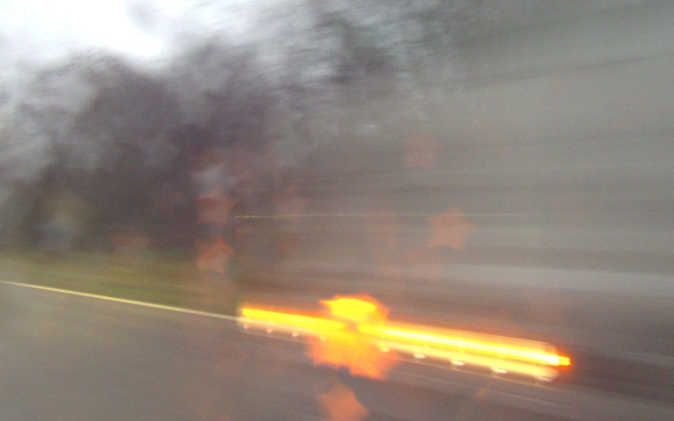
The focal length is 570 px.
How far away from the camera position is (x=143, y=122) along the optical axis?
1659 centimetres

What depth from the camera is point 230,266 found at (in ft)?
39.8

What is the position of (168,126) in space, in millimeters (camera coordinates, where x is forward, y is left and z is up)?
(15530, 4778, 2285)

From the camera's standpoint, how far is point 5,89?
21201mm

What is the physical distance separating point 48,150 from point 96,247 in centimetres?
836

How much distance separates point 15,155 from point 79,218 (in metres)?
5.26

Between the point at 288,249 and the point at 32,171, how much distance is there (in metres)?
13.3

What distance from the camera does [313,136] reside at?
14980 millimetres

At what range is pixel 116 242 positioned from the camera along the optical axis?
15365mm

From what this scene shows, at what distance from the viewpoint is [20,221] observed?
19702 millimetres

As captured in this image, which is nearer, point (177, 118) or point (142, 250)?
point (142, 250)

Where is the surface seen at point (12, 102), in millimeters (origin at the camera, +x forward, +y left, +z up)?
(21445, 13154, 4275)

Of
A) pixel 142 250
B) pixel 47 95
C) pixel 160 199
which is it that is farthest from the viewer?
pixel 47 95

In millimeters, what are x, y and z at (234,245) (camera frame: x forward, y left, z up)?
(13143, 2418, -785)

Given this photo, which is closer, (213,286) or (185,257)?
(213,286)

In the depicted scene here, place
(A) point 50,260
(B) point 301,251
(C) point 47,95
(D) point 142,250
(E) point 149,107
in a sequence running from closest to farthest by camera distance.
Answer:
1. (B) point 301,251
2. (D) point 142,250
3. (A) point 50,260
4. (E) point 149,107
5. (C) point 47,95

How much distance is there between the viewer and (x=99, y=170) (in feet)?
67.4

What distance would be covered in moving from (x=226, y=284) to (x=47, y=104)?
559 inches

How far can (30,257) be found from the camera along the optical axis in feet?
53.5

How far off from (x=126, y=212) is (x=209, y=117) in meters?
5.30

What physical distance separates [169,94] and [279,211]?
19.2ft

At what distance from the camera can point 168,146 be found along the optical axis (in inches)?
642

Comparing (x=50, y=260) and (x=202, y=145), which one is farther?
(x=202, y=145)
